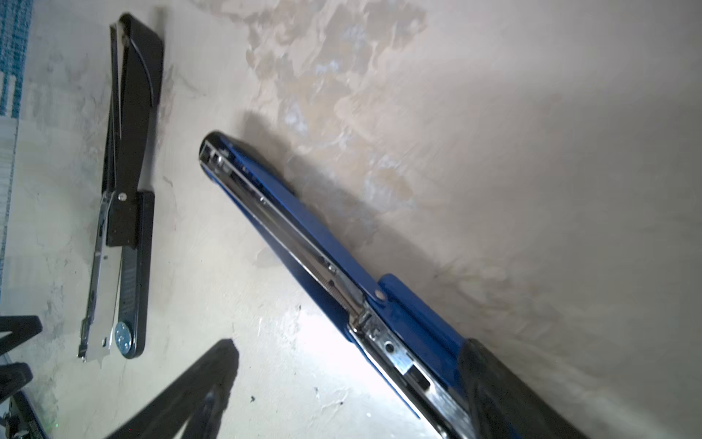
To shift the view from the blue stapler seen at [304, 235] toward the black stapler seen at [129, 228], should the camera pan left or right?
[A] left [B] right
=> [A]
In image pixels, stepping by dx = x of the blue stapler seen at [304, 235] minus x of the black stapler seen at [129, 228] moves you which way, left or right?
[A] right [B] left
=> [A]
